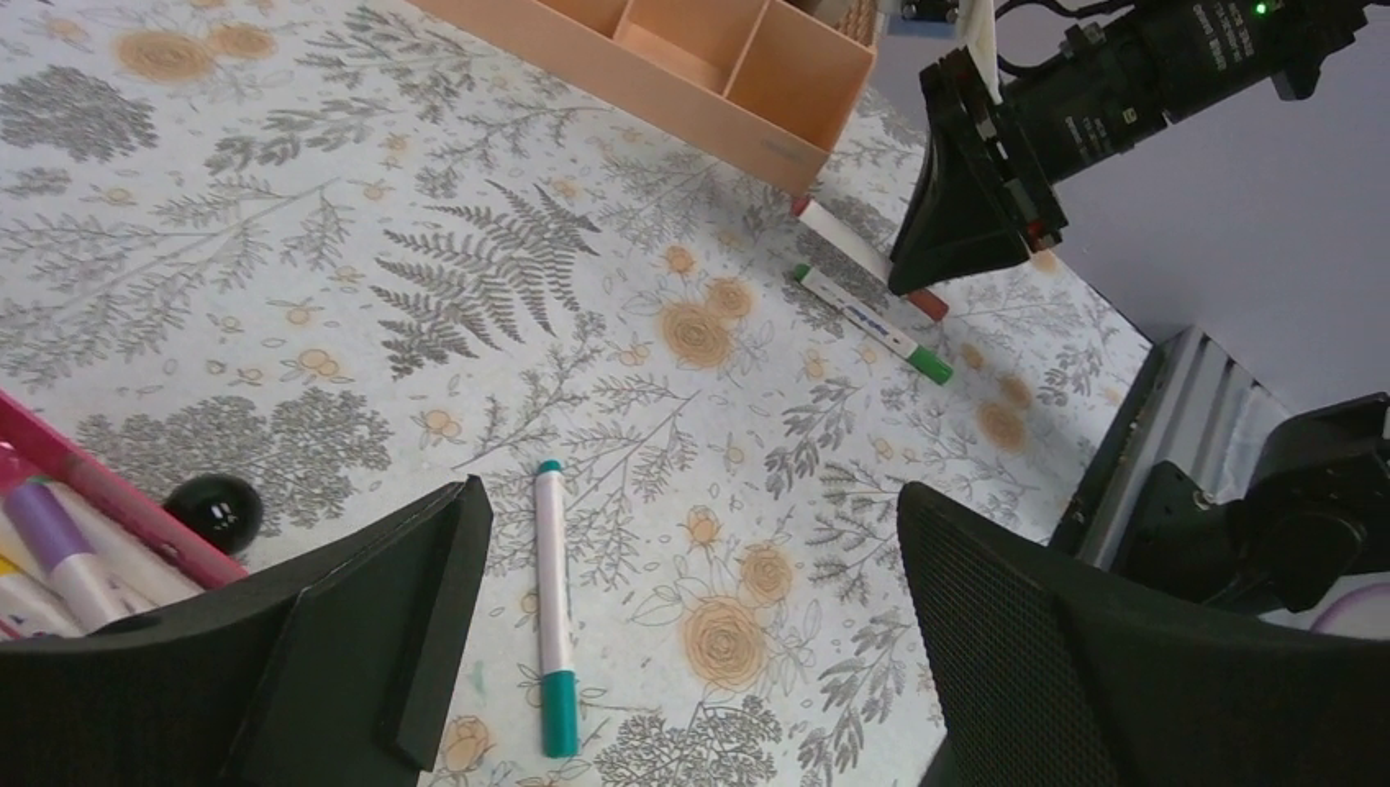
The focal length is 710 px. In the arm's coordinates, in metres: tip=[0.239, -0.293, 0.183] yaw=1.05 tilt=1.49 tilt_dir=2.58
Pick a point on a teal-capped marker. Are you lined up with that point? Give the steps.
Teal-capped marker: at (551, 609)
Spot straight below the gripper: (528, 675)
Error right in the picture ≈ 0.004 m
Error up in the picture ≈ 0.025 m
Picture right, in the arm's axes = (cos(yaw), sin(yaw)) = (cos(1.05), sin(1.05)) = (0.498, 0.867)
Picture up, in the arm's axes = (-sin(yaw), cos(yaw)) = (-0.867, 0.498)
Move = error right × picture right + error up × picture up = 0.004 × (0.498, 0.867) + 0.025 × (-0.867, 0.498) = (-0.020, 0.016) m
New position = tip + move = (0.239, -0.293) + (-0.020, 0.016) = (0.219, -0.277) m
Length of the move = √((-0.020)² + 0.016²) = 0.026 m
Lined up (within 0.02 m)? 0.026 ≥ 0.02, so no
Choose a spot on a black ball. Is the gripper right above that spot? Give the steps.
Black ball: at (213, 510)
Spot straight below the gripper: (528, 675)
Error right in the picture ≈ -0.119 m
Error up in the picture ≈ 0.036 m
Picture right, in the arm's axes = (cos(yaw), sin(yaw)) = (cos(1.05), sin(1.05)) = (0.498, 0.867)
Picture up, in the arm's axes = (-sin(yaw), cos(yaw)) = (-0.867, 0.498)
Move = error right × picture right + error up × picture up = -0.119 × (0.498, 0.867) + 0.036 × (-0.867, 0.498) = (-0.090, -0.085) m
New position = tip + move = (0.239, -0.293) + (-0.090, -0.085) = (0.149, -0.378) m
Length of the move = √((-0.090)² + (-0.085)²) = 0.124 m
Lined up (within 0.02 m)? 0.124 ≥ 0.02, so no
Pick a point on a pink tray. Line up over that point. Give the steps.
Pink tray: at (115, 500)
Spot straight below the gripper: (528, 675)
Error right in the picture ≈ -0.146 m
Error up in the picture ≈ 0.034 m
Picture right, in the arm's axes = (cos(yaw), sin(yaw)) = (cos(1.05), sin(1.05)) = (0.498, 0.867)
Picture up, in the arm's axes = (-sin(yaw), cos(yaw)) = (-0.867, 0.498)
Move = error right × picture right + error up × picture up = -0.146 × (0.498, 0.867) + 0.034 × (-0.867, 0.498) = (-0.102, -0.110) m
New position = tip + move = (0.239, -0.293) + (-0.102, -0.110) = (0.137, -0.403) m
Length of the move = √((-0.102)² + (-0.110)²) = 0.150 m
Lined up before moving (within 0.02 m)? 0.150 ≥ 0.02, so no
